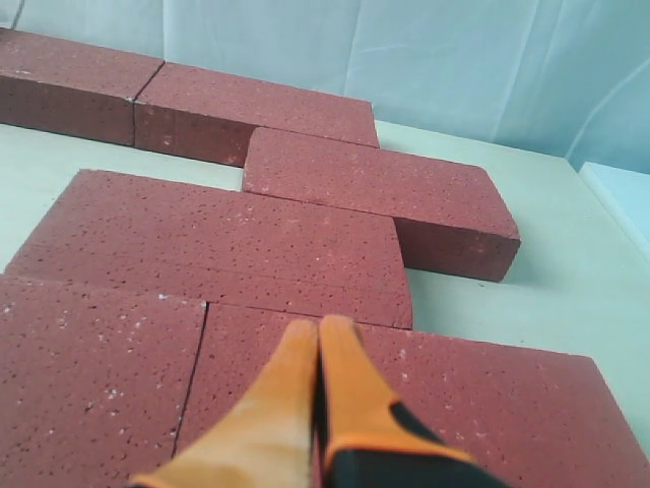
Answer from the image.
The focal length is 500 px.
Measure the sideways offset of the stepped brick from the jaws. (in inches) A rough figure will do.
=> right 2
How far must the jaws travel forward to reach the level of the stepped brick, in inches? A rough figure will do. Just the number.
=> 12
